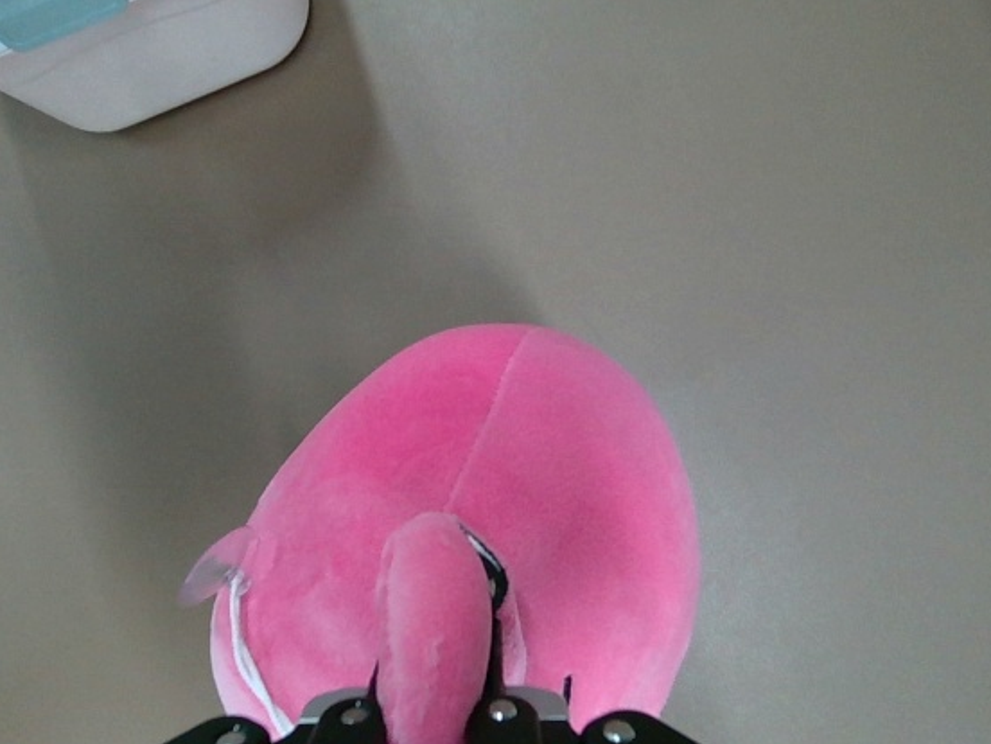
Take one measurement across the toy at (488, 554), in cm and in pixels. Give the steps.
True span ≈ 14.8 cm
Edge pixels: (225, 703), (676, 449)
Span in pixels = √((676 - 225)² + (703 - 449)²) = 518 px
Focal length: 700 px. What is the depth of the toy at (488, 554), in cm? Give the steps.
Distance = focal length × true span / span in pixels = 700 × 14.8 / 518 = 20.0 cm
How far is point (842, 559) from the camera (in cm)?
41.7
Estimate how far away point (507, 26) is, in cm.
45.8
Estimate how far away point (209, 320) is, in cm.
47.1
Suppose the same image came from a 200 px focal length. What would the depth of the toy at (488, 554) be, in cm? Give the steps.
Distance = focal length × true span / span in pixels = 200 × 14.8 / 518 = 5.7 cm
